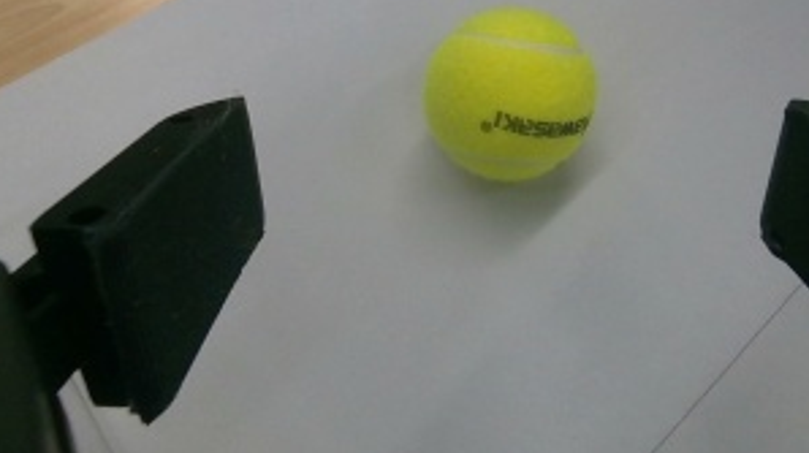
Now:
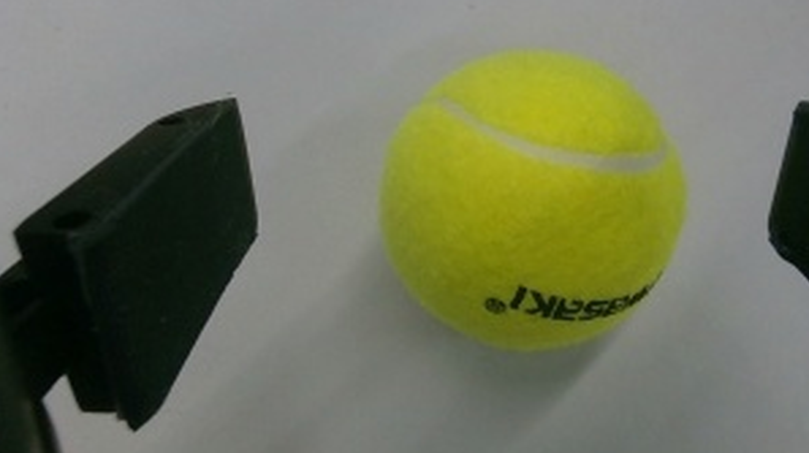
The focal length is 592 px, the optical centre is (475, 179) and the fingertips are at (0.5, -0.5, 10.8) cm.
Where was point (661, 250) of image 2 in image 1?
[579, 100]
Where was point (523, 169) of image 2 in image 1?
[497, 51]
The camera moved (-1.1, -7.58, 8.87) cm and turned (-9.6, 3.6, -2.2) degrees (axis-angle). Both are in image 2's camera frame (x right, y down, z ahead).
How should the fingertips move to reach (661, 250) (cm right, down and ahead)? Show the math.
Match in image 1: (579, 100)
Lens distortion: small
With the camera's turn undone = (579, 100) rotated by (9.6, -3.6, 2.2) degrees = (549, 1)
Shift in y = 1 - 250 = -249 px
Pixels from centre = 1 - 179 = -178 px
Depth = (focal length * move down - pixels from centre * move ahead) / shift = (592 * (-7.58) - (-178) * 8.87) / (-249) = (-4487.36 - (-1578.86)) / (-249) = -2908.5 / (-249) = 11.7 cm
Right of the camera = (x - centre x) * depth / focal length = (661 - 475) * 11.7 / 592 = 3.7 cm
Down from the camera = (y - centre y) * depth / focal length = (250 - 179) * 11.7 / 592 = 1.4 cm
From the fingertips = (right, down, depth) - fingertips = (3.7, 1.4, 11.7) - (0.5, -0.5, 10.8) = (3.2, 1.9, 0.9) cm
Between the fingers? no
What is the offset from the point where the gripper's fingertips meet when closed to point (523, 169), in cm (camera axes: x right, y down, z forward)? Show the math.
Match in image 1: (497, 51)
Lens distortion: small
With the camera's turn undone = (497, 51) rotated by (9.6, -3.6, 2.2) degrees = (467, -57)
Shift in y = -57 - 169 = -226 px
Pixels from centre = -57 - 179 = -236 px
Depth = (focal length * move down - pixels from centre * move ahead) / shift = (592 * (-7.58) - (-236) * 8.87) / (-226) = (-4487.36 - (-2093.32)) / (-226) = -2394.04 / (-226) = 10.6 cm
Right of the camera = (x - centre x) * depth / focal length = (523 - 475) * 10.6 / 592 = 0.9 cm
Down from the camera = (y - centre y) * depth / focal length = (169 - 179) * 10.6 / 592 = -0.2 cm
From the fingertips = (right, down, depth) - fingertips = (0.9, -0.2, 10.6) - (0.5, -0.5, 10.8) = (0.4, 0.3, -0.2) cm
Between the fingers? yes
